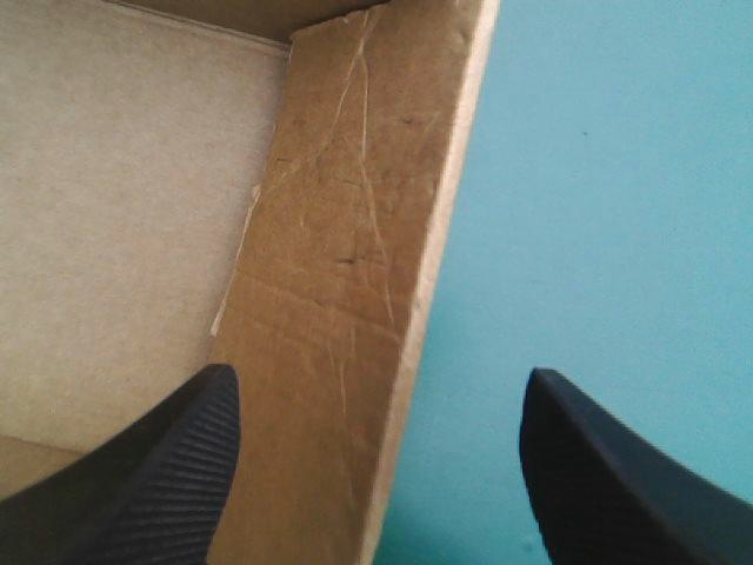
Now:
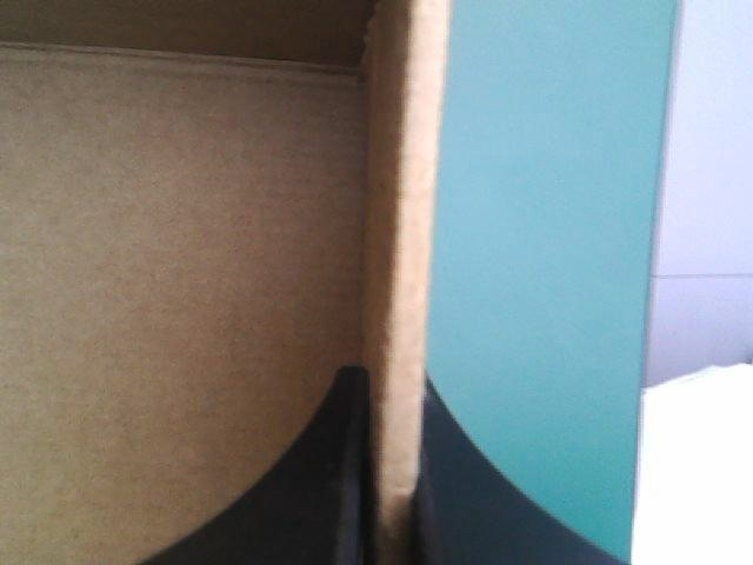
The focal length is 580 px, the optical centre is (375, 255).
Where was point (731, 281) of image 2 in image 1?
out of view
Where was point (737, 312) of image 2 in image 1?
out of view
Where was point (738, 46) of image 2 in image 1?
out of view
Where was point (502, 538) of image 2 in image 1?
on the gripper
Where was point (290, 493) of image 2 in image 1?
on the gripper
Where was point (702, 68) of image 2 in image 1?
out of view
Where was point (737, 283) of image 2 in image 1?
out of view
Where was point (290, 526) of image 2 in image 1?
on the gripper
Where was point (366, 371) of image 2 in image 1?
on the gripper
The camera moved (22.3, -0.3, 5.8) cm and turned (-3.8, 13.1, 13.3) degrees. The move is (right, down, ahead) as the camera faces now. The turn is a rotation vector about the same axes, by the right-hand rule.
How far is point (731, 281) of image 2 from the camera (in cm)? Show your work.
Match in image 1: out of view, so can't triangulate
Depth ≈ 59.3 cm
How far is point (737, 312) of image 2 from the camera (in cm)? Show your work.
Match in image 1: out of view, so can't triangulate
Depth ≈ 59.5 cm
